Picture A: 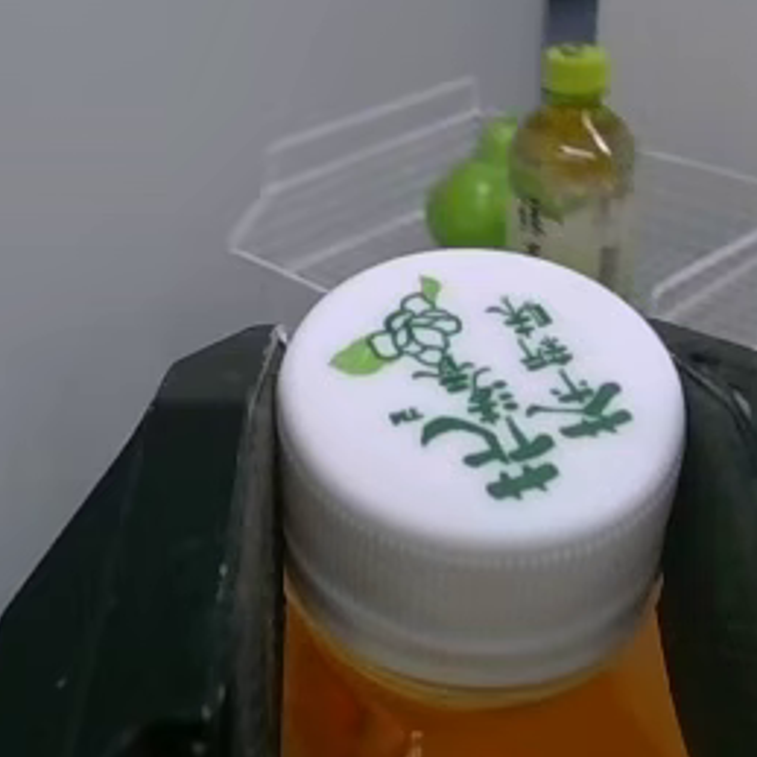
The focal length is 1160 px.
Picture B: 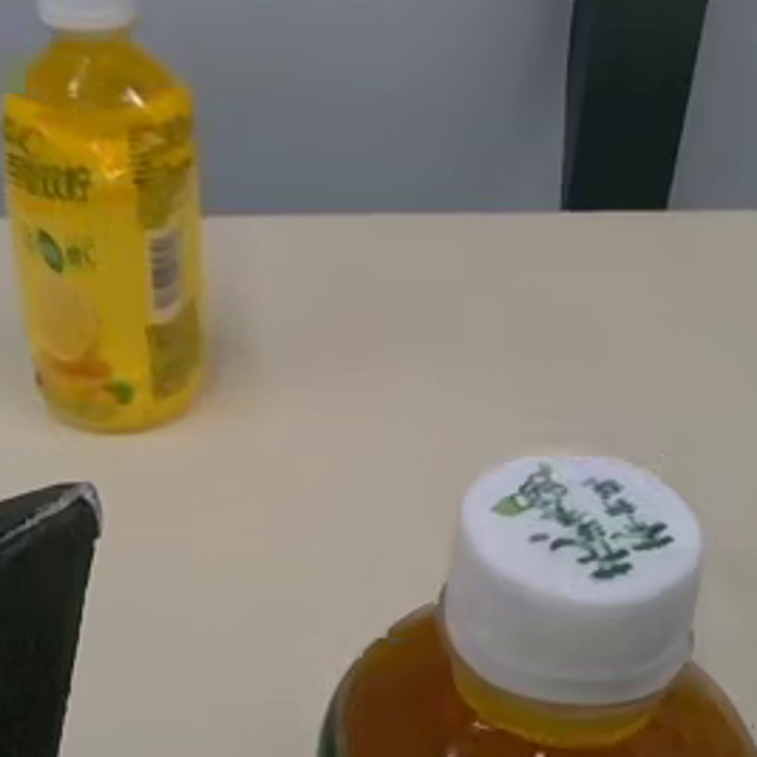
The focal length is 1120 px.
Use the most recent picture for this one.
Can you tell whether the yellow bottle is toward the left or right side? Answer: Left
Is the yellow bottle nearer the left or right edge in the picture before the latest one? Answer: Right
